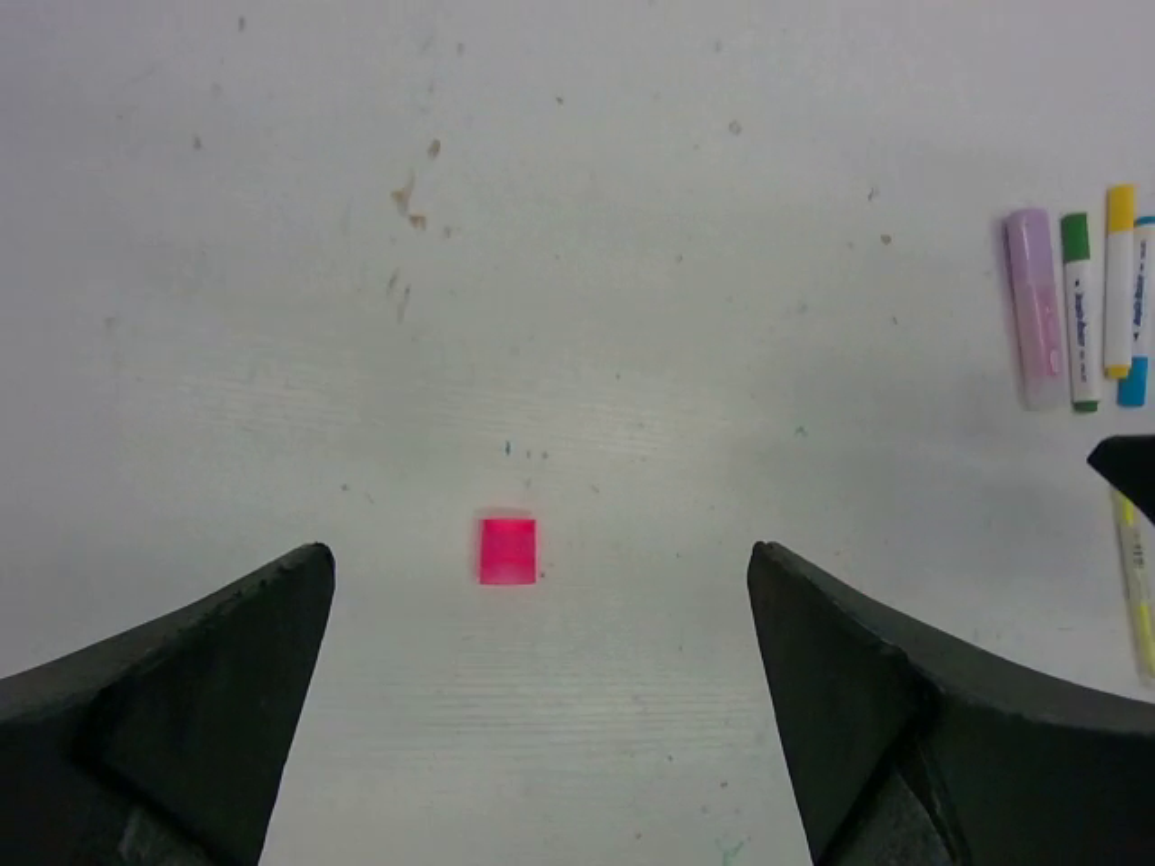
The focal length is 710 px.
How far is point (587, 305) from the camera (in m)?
0.36
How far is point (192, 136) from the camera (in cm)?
31.8
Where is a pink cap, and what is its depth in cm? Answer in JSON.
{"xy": [508, 549], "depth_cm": 32.7}
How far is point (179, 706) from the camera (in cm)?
8.7
